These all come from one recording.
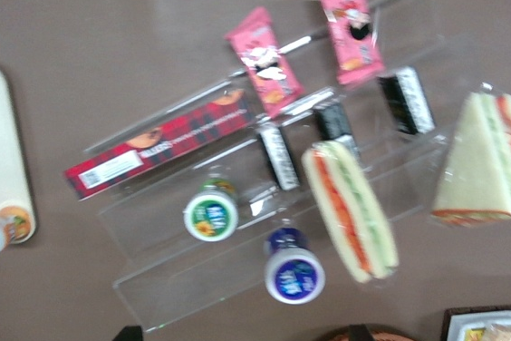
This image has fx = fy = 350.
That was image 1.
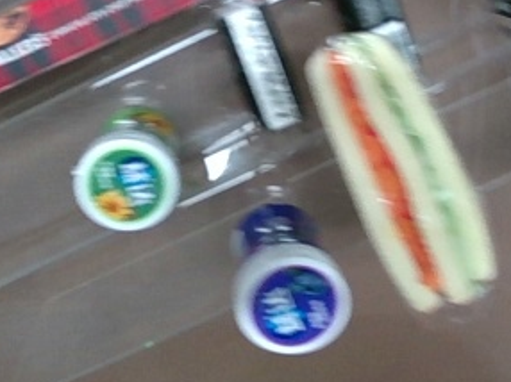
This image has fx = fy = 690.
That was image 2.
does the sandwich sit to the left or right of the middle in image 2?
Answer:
right
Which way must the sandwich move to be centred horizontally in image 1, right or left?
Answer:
left
